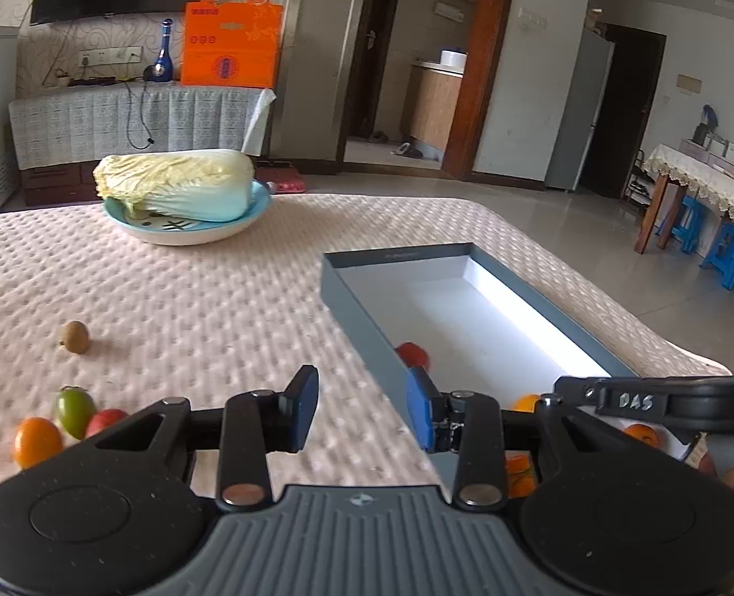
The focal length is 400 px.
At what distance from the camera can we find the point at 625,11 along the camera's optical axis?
289.0 centimetres

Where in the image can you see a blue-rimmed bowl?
[187, 230]

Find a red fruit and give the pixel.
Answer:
[105, 420]

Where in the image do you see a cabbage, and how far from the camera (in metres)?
[176, 184], 0.389 metres

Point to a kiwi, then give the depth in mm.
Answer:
(75, 337), 233 mm

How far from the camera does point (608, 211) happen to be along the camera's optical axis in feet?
10.21

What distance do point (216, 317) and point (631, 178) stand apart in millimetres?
4440

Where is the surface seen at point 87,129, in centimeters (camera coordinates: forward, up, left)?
(126.8, 69.8, 117.7)

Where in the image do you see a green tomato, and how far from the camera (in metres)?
[75,411], 0.180 metres

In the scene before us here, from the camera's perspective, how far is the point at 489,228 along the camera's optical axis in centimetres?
59.4

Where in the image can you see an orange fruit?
(37, 442)

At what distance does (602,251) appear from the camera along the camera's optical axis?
2.17 m

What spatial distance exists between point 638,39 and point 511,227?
437.0cm

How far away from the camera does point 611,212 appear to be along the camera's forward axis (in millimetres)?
3086

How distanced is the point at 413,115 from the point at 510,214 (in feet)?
5.05

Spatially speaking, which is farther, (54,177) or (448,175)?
(448,175)

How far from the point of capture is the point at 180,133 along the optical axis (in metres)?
1.46

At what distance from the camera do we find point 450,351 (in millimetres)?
321

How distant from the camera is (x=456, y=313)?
0.37 metres

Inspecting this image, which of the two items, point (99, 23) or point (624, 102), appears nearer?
point (99, 23)

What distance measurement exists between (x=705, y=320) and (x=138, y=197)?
8.336ft

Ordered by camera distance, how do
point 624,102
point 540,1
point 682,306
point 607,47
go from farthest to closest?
point 624,102
point 607,47
point 540,1
point 682,306

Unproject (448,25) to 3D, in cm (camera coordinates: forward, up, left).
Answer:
(306.8, 254.3, -77.6)
